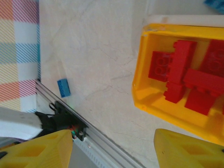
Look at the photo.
The side of the gripper that the red bricks seen at column 185, row 73 is on is the right.
Projected onto the approach axis, the distance from the fingertips to the red bricks seen at column 185, row 73 comes to 5 inches.
